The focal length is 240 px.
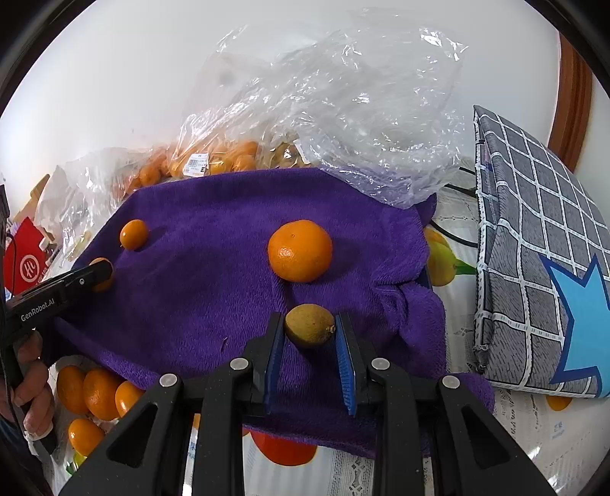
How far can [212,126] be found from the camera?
303mm

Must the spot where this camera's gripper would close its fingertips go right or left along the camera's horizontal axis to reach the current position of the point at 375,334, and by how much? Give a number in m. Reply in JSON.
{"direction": "right", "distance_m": 0.038}

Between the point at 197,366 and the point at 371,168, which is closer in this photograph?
the point at 197,366

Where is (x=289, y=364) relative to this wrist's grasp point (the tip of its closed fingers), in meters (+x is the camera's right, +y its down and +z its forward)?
(-0.012, 0.023, -0.006)

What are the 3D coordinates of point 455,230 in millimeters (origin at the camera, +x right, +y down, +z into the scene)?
(138, -27, 190)

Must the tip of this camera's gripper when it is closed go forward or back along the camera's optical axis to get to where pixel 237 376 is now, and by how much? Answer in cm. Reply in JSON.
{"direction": "back", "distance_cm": 5.7}

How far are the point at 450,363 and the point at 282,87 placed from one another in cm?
35.3

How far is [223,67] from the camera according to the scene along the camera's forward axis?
26.1cm

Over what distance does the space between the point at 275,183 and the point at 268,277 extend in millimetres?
102

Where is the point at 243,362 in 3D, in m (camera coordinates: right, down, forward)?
(-0.024, 0.038, 0.079)

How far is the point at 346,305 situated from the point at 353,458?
0.09 metres

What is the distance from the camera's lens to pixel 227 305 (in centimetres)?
15.5

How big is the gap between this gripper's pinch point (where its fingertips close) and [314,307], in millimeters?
18

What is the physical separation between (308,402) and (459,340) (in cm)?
10.2

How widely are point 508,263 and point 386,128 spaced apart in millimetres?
164

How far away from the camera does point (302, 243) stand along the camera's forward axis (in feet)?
0.47

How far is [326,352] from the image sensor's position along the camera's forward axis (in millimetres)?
125

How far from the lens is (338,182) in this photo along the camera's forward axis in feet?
0.66

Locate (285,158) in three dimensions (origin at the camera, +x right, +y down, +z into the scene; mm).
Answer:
(-27, -115, 252)

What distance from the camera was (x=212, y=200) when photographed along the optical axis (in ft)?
0.78

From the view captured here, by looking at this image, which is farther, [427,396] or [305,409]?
[305,409]

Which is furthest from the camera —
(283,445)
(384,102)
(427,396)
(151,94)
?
(151,94)

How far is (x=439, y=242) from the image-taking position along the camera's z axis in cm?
18.4

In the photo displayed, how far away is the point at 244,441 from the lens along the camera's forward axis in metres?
0.10

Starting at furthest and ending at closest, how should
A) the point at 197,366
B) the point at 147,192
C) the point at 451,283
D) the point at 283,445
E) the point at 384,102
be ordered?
the point at 147,192 > the point at 384,102 > the point at 451,283 > the point at 197,366 > the point at 283,445

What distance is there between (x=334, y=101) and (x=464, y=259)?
210 mm
